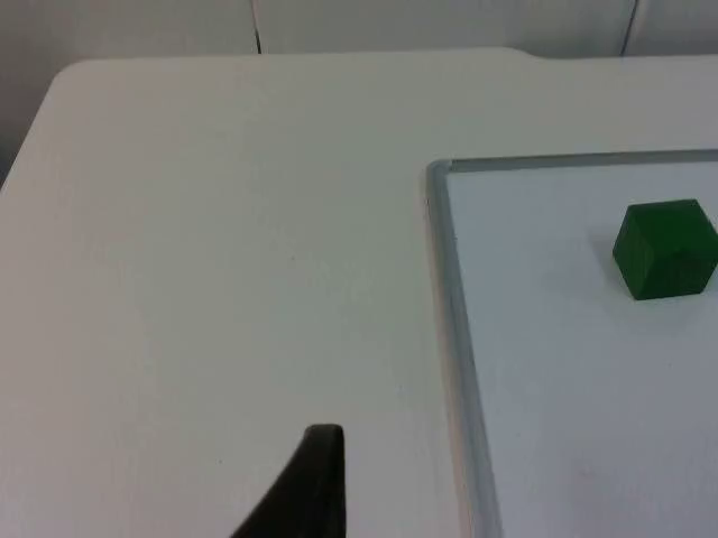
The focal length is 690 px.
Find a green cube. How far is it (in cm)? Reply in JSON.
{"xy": [666, 243], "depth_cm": 45.9}
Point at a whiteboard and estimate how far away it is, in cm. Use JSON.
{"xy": [587, 383], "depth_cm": 45.3}
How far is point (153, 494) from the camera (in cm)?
40.6
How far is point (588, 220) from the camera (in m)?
0.557
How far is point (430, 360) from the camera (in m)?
0.468
